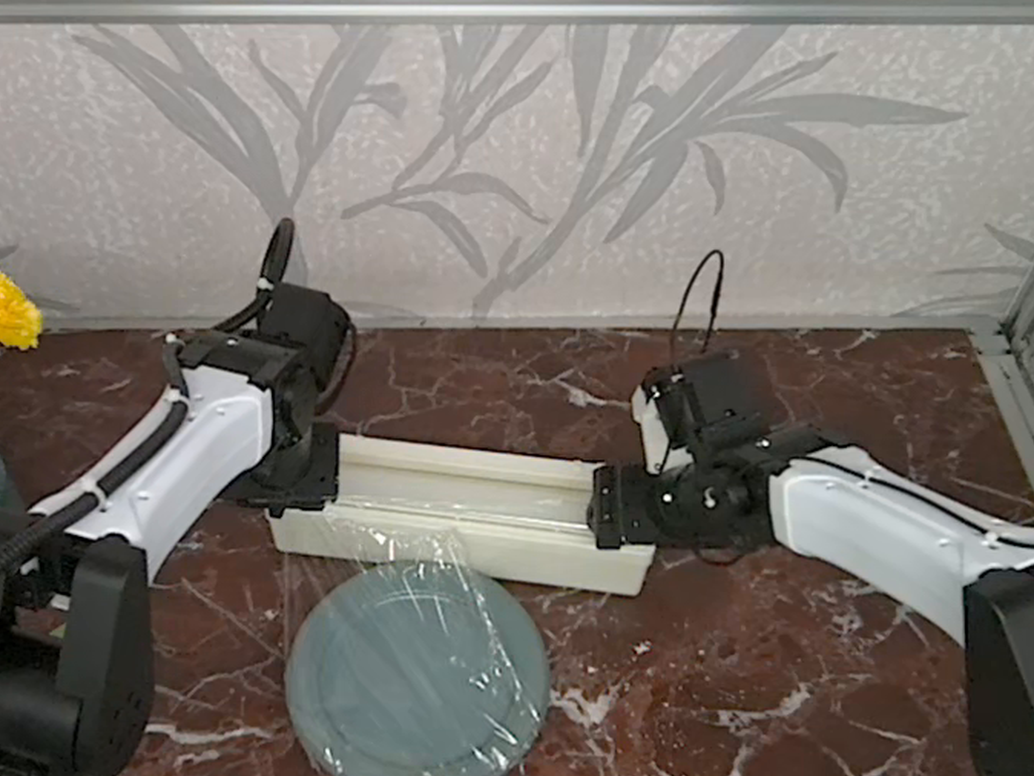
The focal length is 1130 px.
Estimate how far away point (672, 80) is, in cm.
105.4
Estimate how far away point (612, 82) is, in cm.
105.6
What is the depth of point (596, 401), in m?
1.166
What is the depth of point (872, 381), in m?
1.189
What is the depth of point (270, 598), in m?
1.020
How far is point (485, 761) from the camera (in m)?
0.896
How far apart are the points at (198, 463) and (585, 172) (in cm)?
62.7
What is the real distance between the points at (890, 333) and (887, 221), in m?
0.131
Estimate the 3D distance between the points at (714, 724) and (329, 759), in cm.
32.0
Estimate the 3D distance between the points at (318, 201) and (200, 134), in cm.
13.5
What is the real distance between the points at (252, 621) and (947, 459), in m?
0.696
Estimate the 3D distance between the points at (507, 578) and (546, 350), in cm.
30.8
